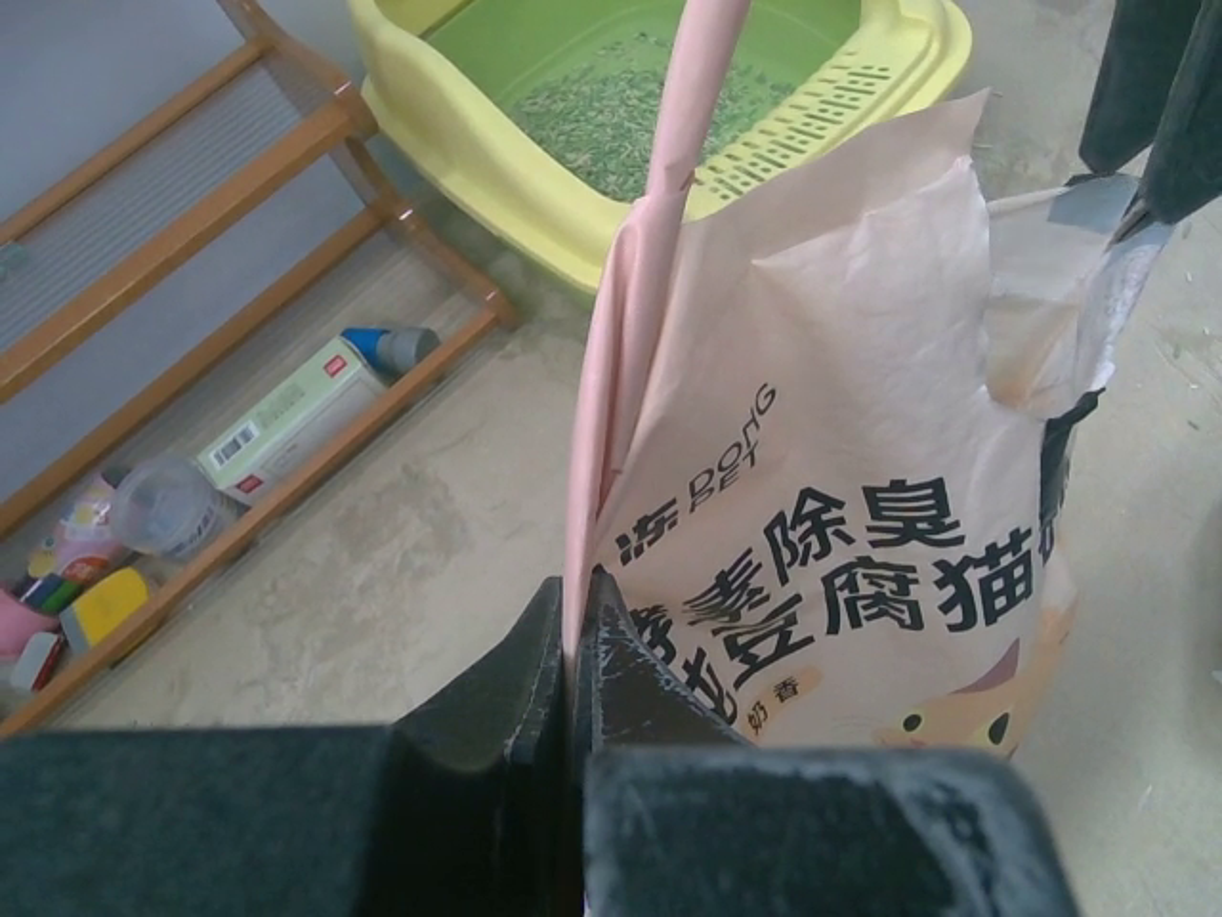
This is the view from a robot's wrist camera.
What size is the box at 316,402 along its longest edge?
4.3 in

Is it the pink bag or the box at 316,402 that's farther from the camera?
the box

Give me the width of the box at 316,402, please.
1.7 in

